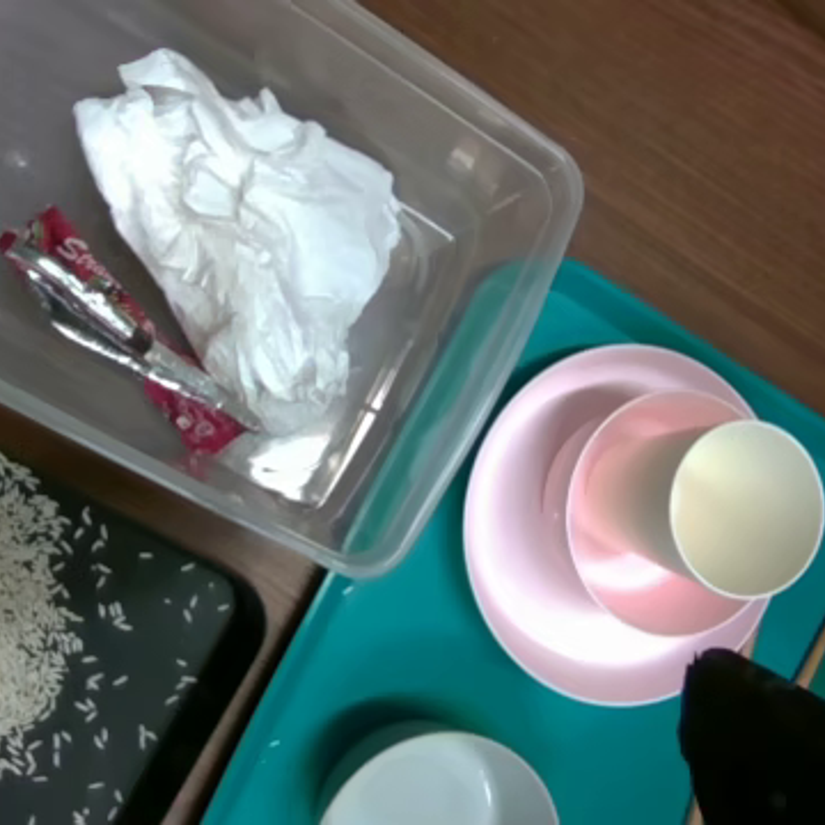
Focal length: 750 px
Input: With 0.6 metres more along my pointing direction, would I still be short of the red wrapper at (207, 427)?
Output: nope
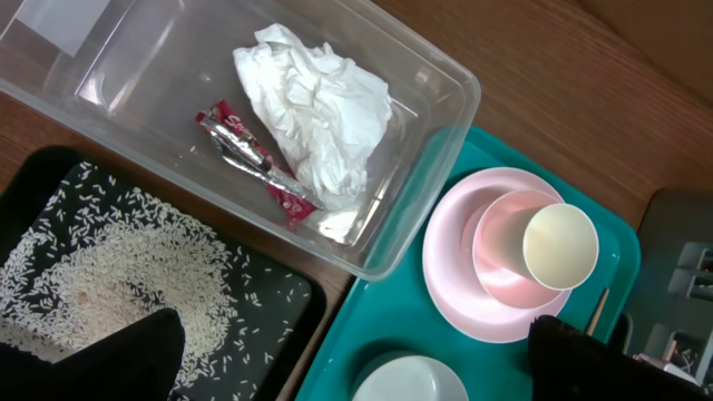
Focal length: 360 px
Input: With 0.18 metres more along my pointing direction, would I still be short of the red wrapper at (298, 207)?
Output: yep
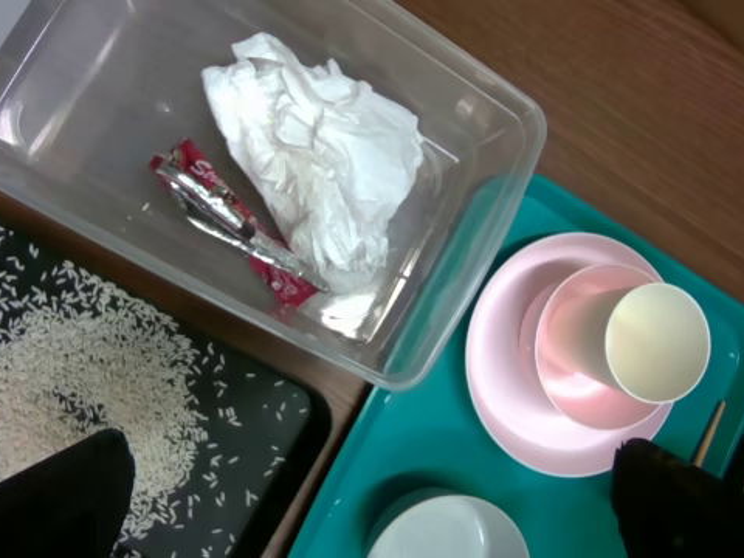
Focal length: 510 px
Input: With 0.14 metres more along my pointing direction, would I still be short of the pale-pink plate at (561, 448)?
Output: yep
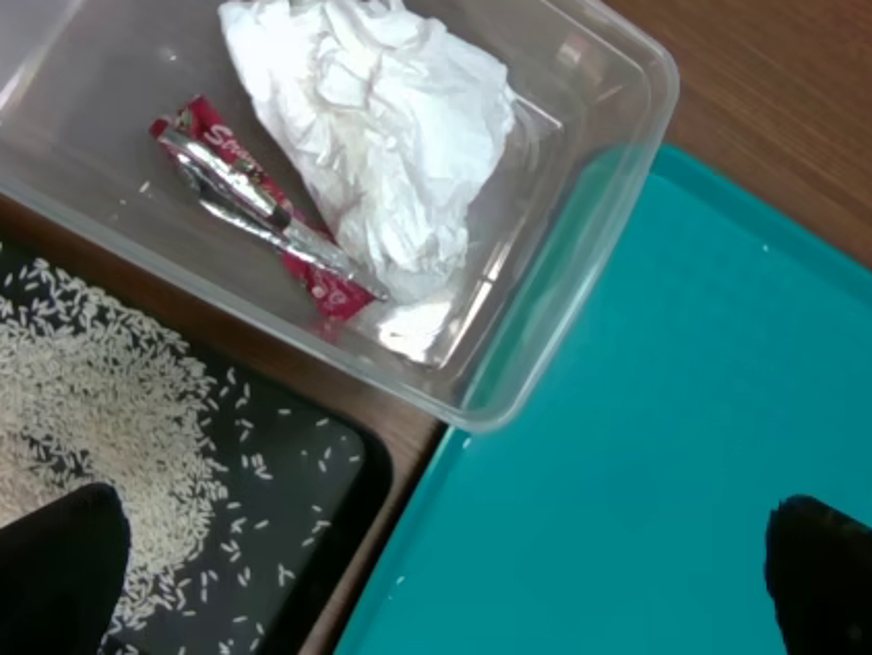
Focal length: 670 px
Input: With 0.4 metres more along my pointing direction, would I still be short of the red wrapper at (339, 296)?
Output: nope
